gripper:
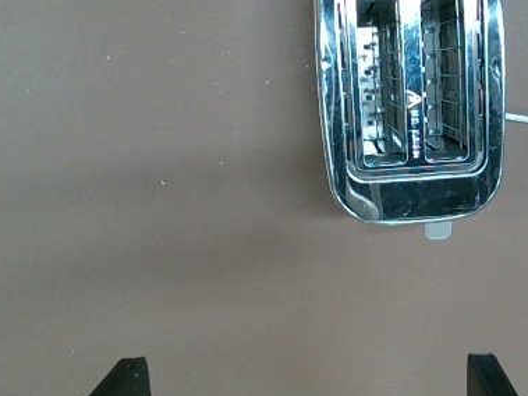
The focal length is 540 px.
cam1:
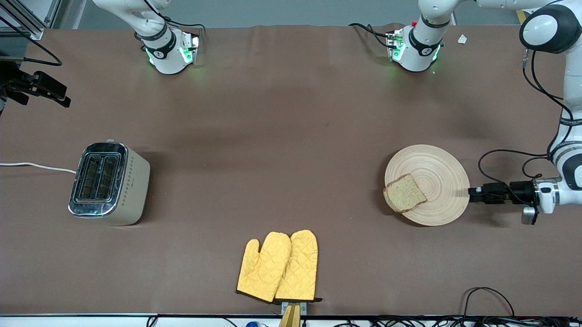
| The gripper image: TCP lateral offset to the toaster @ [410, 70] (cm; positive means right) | +7 |
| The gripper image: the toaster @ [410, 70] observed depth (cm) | 44 |
